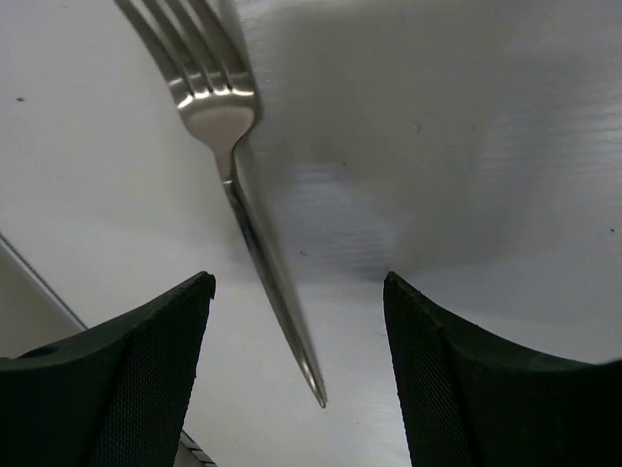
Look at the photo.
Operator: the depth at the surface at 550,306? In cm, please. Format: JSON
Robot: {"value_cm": 14.2}
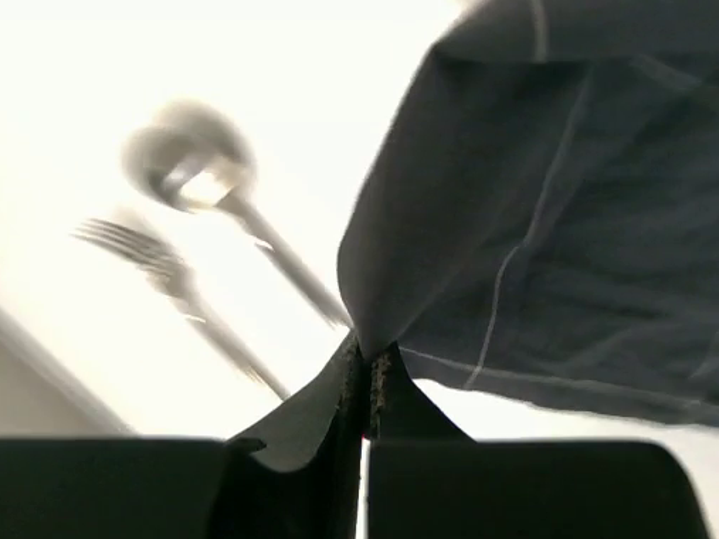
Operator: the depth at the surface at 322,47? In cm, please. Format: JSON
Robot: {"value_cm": 23.3}
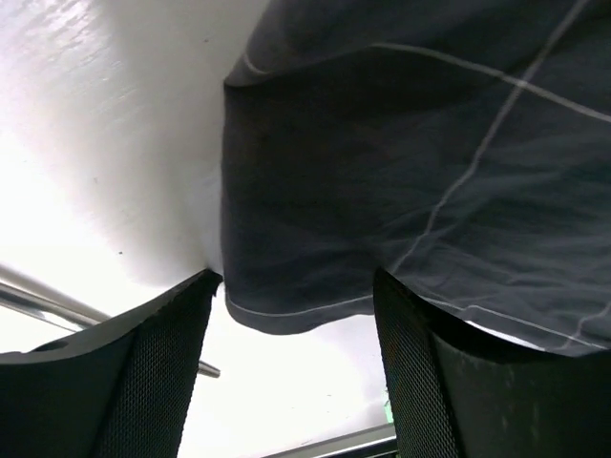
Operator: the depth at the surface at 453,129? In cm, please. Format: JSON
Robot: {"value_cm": 10.0}
